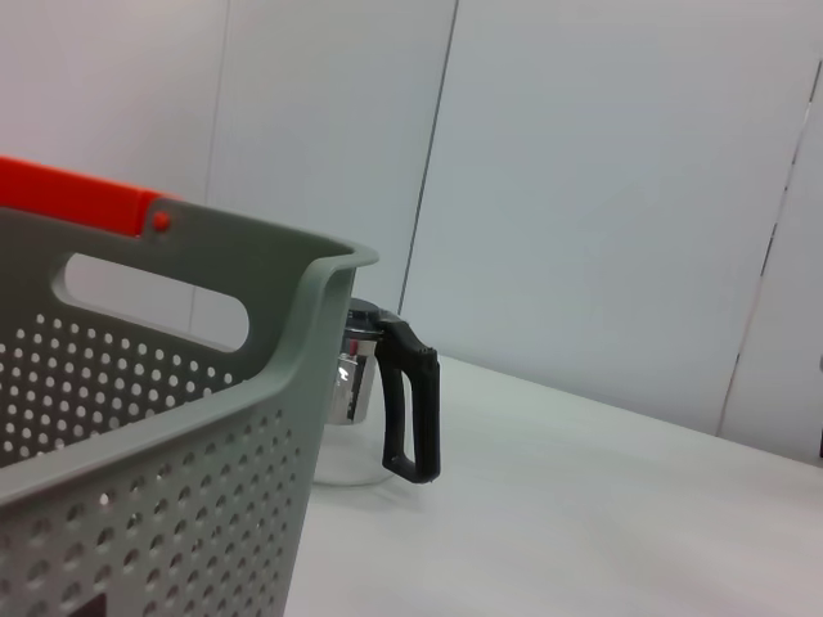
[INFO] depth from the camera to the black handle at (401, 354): 20.2 inches
